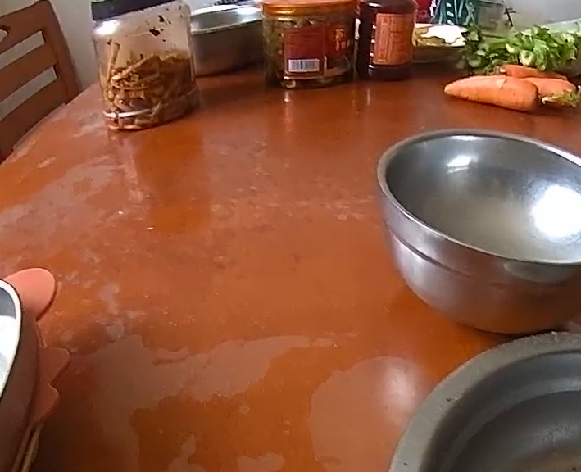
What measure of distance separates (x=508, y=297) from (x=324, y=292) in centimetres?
9.7

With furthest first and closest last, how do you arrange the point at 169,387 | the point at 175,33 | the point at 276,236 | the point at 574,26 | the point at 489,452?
1. the point at 574,26
2. the point at 175,33
3. the point at 276,236
4. the point at 169,387
5. the point at 489,452

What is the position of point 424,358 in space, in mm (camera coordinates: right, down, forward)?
(57, 52, 204)

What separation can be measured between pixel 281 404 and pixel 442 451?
0.081m

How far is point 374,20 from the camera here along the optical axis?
49.8 cm

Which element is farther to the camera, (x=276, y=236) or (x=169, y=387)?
(x=276, y=236)

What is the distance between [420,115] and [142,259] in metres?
0.278

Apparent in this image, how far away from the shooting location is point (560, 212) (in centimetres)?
22.2

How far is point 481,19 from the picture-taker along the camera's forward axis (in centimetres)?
72.3

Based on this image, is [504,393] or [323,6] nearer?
[504,393]

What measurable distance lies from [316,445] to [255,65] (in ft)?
1.752

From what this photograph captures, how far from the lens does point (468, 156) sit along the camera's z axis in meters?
0.243

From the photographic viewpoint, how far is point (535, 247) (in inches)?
8.65

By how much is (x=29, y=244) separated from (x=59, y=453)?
0.620ft

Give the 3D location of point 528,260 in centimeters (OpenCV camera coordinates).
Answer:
(7.9, 0.6, 15.5)

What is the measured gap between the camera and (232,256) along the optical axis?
28.0cm

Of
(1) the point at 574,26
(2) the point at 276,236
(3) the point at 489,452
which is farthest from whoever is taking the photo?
(1) the point at 574,26

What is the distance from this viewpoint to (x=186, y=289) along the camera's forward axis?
0.260 m

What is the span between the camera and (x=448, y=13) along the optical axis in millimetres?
677

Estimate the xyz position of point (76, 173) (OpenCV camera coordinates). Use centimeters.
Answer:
(-18.8, -6.5, 41.4)

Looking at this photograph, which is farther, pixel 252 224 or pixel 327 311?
pixel 252 224

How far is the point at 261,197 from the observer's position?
0.330m

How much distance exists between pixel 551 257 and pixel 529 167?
2.06 inches
